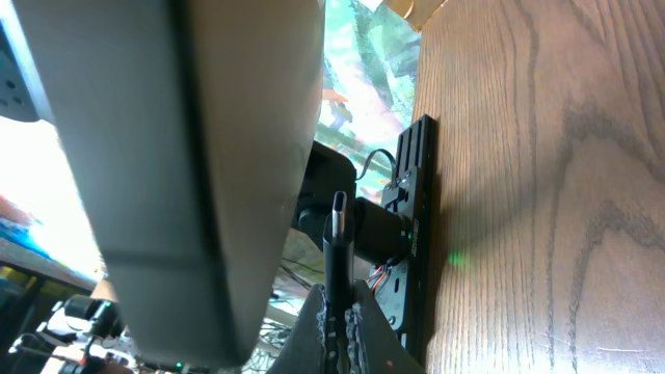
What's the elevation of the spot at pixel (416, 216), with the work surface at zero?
about 2.5 cm
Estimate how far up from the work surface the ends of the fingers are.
about 19.0 cm
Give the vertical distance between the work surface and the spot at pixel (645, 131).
about 0.0 cm
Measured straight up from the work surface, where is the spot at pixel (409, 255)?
about 2.8 cm
